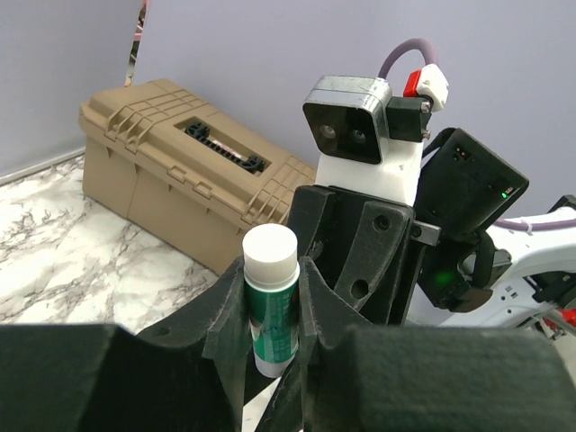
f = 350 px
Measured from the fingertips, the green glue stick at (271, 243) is 3.5 cm away.
